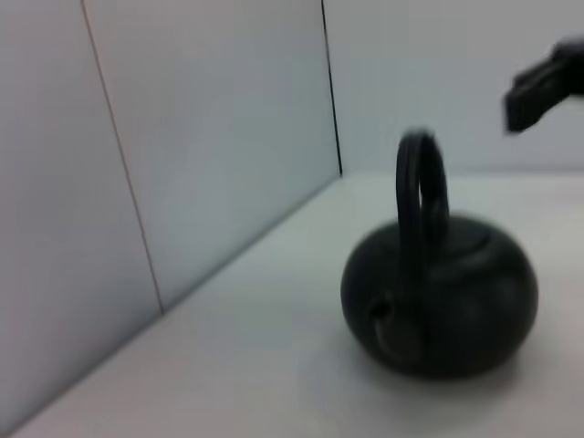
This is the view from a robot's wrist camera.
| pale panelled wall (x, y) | (183, 137) |
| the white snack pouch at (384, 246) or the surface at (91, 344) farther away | can't see any white snack pouch |
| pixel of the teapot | (440, 306) |
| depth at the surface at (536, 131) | 28 in |
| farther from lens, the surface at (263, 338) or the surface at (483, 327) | the surface at (263, 338) |
